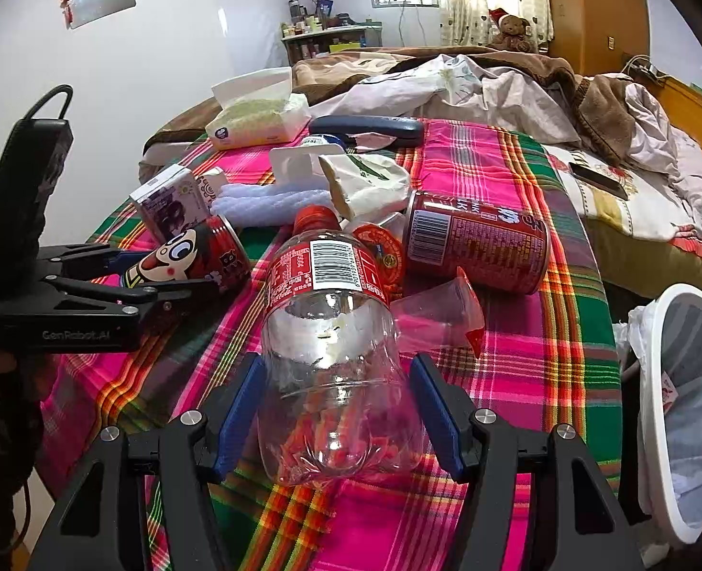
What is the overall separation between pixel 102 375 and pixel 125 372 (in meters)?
0.03

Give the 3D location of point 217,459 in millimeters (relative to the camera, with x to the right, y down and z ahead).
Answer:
(-33, 44, 59)

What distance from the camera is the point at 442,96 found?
1.704ft

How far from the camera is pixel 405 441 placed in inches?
3.74

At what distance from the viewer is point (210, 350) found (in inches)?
6.67

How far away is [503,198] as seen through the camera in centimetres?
23.7

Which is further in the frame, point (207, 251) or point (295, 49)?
point (295, 49)

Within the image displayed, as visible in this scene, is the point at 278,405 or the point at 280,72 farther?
the point at 280,72

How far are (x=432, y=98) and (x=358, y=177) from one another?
19.63 inches

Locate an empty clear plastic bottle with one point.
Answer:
[332, 352]

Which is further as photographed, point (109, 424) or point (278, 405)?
point (109, 424)

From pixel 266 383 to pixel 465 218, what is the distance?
5.01 inches

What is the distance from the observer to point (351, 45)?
5.667 feet

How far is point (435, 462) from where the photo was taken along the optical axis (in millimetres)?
116

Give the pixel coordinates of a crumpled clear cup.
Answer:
(442, 311)

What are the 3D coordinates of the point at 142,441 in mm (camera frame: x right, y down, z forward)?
(-59, 45, 60)

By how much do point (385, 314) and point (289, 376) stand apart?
1.77 inches

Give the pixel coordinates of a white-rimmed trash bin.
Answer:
[685, 399]

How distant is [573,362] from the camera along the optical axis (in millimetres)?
135

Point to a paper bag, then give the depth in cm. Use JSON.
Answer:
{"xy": [365, 179], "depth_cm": 19.2}

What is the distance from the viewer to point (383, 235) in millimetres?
161
